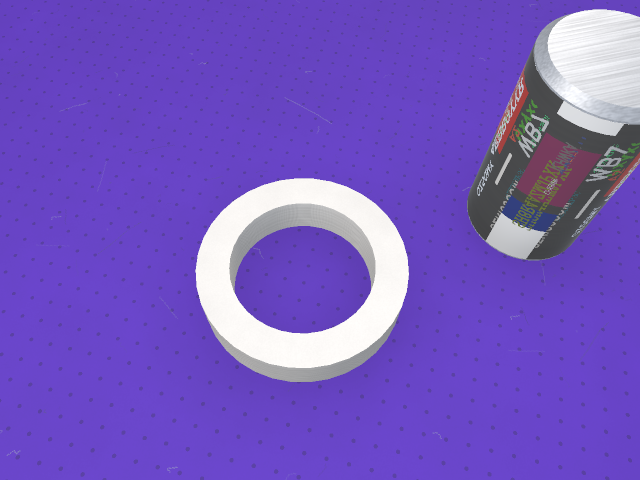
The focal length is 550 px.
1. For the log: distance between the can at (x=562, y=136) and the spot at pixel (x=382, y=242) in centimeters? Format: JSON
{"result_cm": 10.3}
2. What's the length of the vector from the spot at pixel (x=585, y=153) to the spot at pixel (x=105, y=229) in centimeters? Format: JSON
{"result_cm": 25.6}
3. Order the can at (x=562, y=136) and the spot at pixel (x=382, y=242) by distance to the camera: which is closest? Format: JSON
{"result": "can at (x=562, y=136)"}
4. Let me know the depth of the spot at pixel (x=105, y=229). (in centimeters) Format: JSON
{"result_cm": 32.2}
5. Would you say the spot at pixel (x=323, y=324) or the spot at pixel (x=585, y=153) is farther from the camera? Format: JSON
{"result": "spot at pixel (x=323, y=324)"}
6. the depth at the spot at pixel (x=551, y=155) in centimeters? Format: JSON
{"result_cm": 24.2}
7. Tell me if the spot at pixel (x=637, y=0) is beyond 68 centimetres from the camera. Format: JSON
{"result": false}
